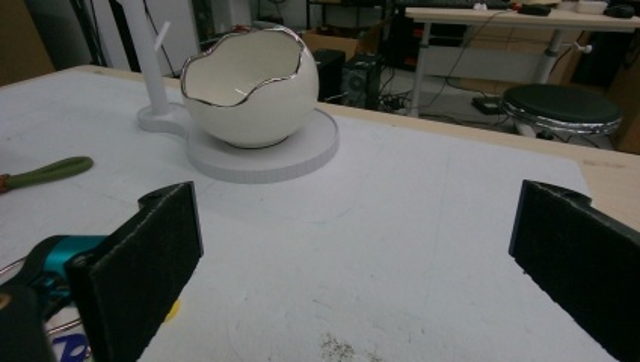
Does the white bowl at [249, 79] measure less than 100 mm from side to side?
no
